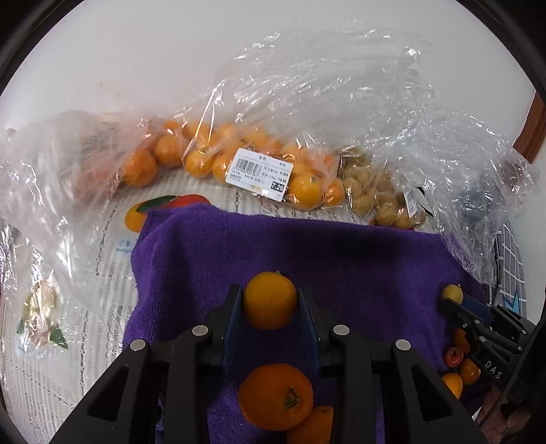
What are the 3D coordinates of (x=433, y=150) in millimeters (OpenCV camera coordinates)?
(186, -99, 169)

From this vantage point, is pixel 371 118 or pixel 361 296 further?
pixel 371 118

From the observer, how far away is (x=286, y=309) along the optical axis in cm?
10.5

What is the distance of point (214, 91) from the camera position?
0.549ft

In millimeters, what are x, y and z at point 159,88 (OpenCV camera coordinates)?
(-144, -192, 193)

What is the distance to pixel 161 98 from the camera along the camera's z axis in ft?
0.665

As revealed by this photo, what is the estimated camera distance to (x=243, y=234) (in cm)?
14.0

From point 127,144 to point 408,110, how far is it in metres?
0.300

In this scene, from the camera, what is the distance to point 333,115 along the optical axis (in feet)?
0.634

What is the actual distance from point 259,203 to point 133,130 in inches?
6.08

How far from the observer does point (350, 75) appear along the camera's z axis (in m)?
0.163

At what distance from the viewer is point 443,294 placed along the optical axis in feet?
0.514

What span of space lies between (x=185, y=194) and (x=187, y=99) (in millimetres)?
134

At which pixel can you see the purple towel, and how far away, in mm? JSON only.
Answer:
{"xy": [358, 259], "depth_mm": 167}

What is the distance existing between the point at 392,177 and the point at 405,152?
1.41 inches

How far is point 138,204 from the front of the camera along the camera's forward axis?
172 millimetres

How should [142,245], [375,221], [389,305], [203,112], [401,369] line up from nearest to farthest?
[401,369] → [142,245] → [389,305] → [203,112] → [375,221]

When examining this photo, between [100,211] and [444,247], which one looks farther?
[444,247]
